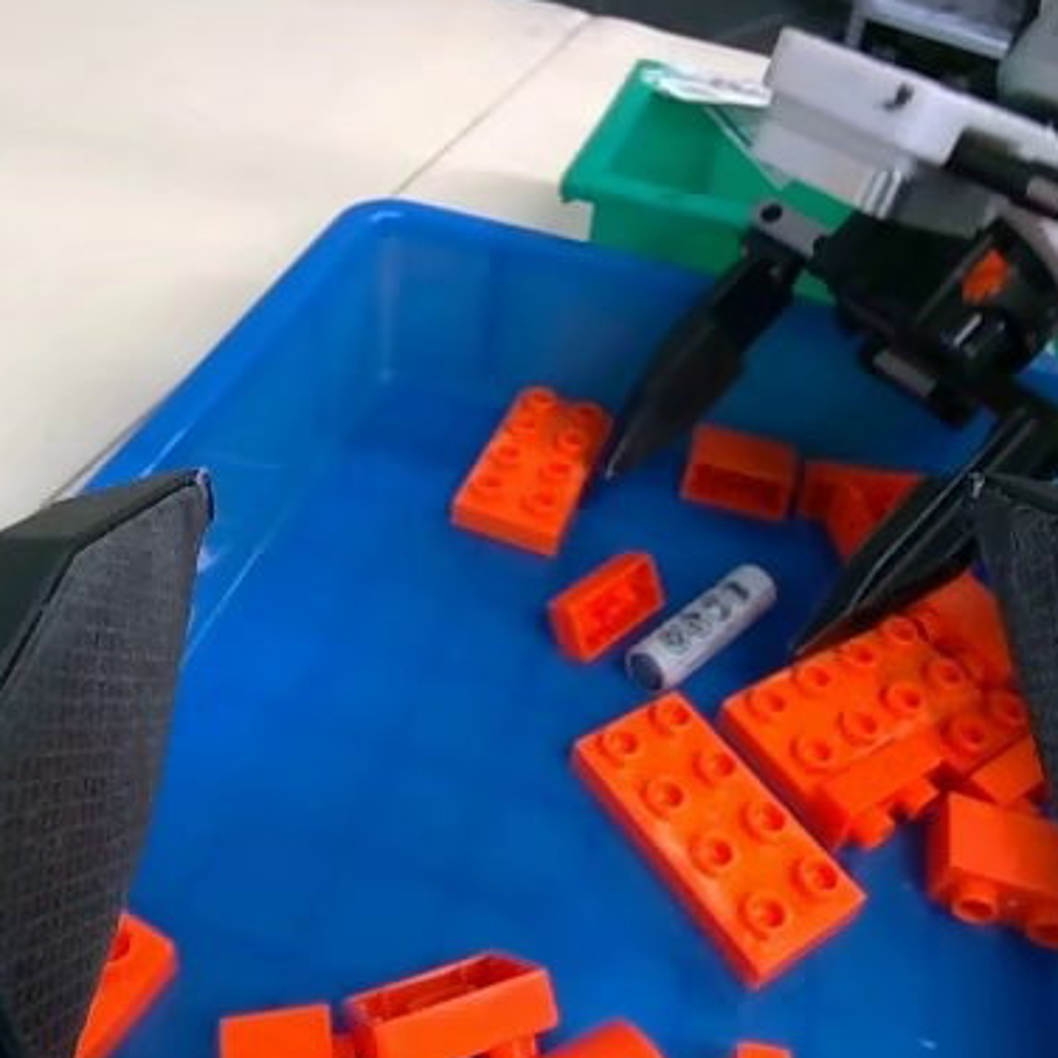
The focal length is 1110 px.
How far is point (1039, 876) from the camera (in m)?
0.225
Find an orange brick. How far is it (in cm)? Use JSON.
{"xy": [766, 896], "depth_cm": 21.7}
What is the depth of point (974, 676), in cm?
27.0
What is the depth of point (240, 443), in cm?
27.2
